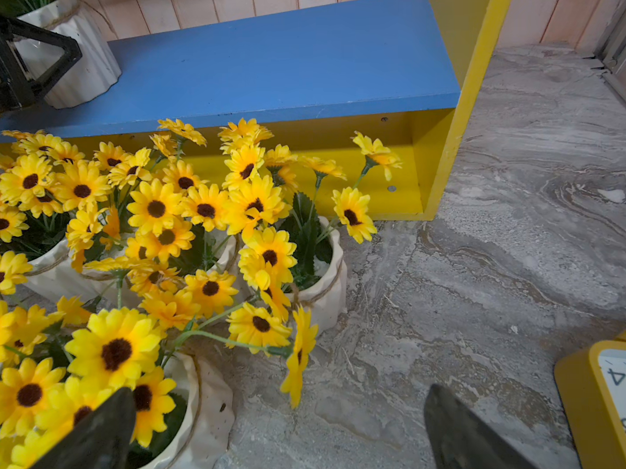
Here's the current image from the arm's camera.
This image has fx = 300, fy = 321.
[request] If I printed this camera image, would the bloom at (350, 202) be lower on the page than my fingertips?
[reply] No.
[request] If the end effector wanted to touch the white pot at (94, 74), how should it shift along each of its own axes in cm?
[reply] Left 21.5 cm, then up 9.0 cm, then forward 31.1 cm.
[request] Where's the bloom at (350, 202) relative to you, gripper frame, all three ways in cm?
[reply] Right 4.6 cm, then up 1.4 cm, then forward 13.3 cm.
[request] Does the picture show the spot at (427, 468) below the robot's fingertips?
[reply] Yes.
